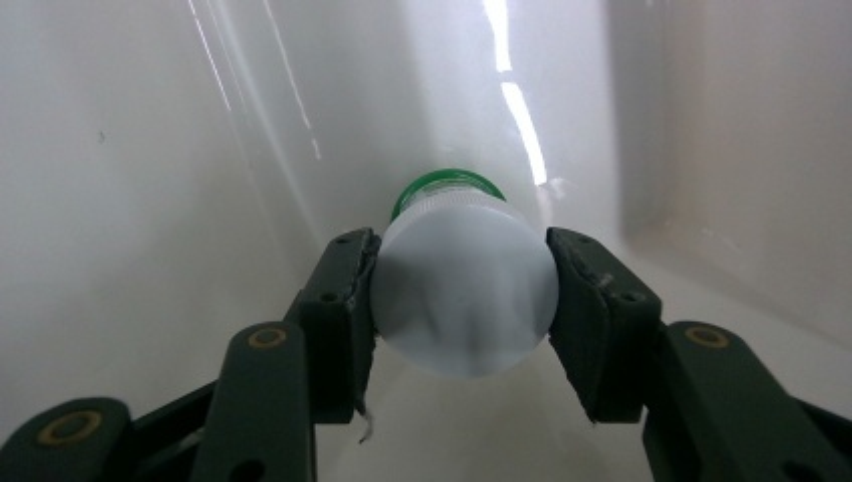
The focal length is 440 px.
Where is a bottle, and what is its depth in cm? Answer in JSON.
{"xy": [463, 292], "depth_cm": 8.9}
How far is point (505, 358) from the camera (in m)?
0.091
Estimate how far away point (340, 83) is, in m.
0.148
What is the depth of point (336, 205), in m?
0.162
